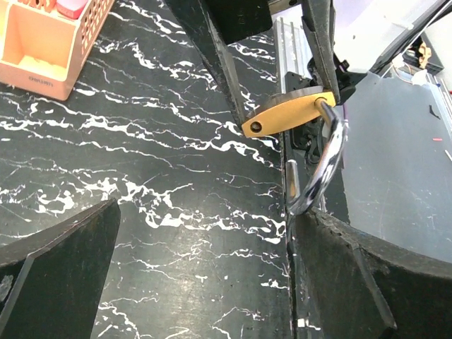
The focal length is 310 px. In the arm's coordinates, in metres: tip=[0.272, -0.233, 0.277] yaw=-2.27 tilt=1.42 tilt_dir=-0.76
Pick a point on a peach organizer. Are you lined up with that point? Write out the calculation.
Peach organizer: at (6, 42)
Where the gripper would land if it went straight down: (132, 293)
Gap right in the picture: about -0.210 m
Gap up in the picture: about 0.290 m
Picture right, in the arm's axes = (cos(yaw), sin(yaw)) = (cos(-2.27), sin(-2.27)) = (-0.644, -0.765)
Picture up, in the arm's axes = (-sin(yaw), cos(yaw)) = (0.765, -0.644)
Move = gap right * picture right + gap up * picture up = -0.210 * (-0.644, -0.765) + 0.290 * (0.765, -0.644) = (0.357, -0.026) m
New position = tip + move = (0.272, -0.233) + (0.357, -0.026) = (0.629, -0.259) m
Length of the move = sqrt(0.357^2 + (-0.026)^2) = 0.358 m
Lined up (within 0.02 m)? 0.358 >= 0.02, so no
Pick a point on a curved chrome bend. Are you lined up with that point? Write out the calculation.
Curved chrome bend: at (330, 160)
Where the gripper would land if it went straight down: (132, 293)
Gap right in the picture: about 0.033 m
Gap up in the picture: about 0.003 m
Picture right, in the arm's axes = (cos(yaw), sin(yaw)) = (cos(-2.27), sin(-2.27)) = (-0.644, -0.765)
Picture up, in the arm's axes = (-sin(yaw), cos(yaw)) = (0.765, -0.644)
Move = gap right * picture right + gap up * picture up = 0.033 * (-0.644, -0.765) + 0.003 * (0.765, -0.644) = (-0.019, -0.027) m
New position = tip + move = (0.272, -0.233) + (-0.019, -0.027) = (0.253, -0.260) m
Length of the move = sqrt((-0.019)^2 + (-0.027)^2) = 0.033 m
Lined up (within 0.02 m)? 0.033 >= 0.02, so no
